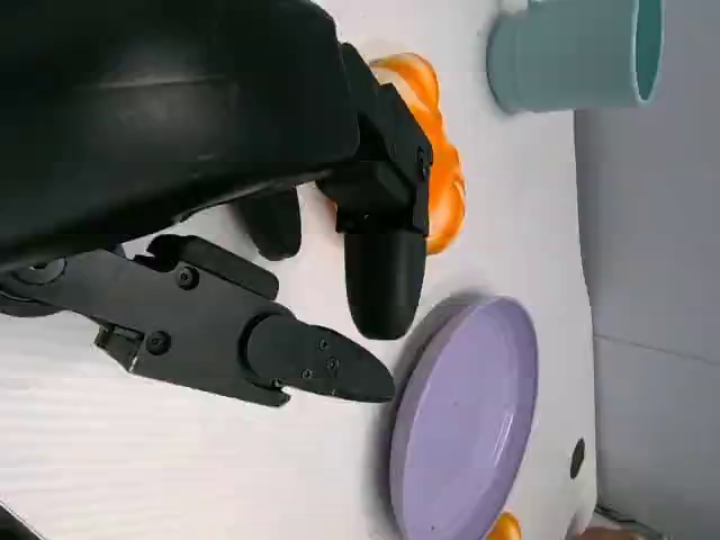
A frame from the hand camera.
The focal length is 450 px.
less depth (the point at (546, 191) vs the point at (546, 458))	The point at (546, 191).
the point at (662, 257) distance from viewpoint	46.9 centimeters.
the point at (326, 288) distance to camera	22.8 centimeters.
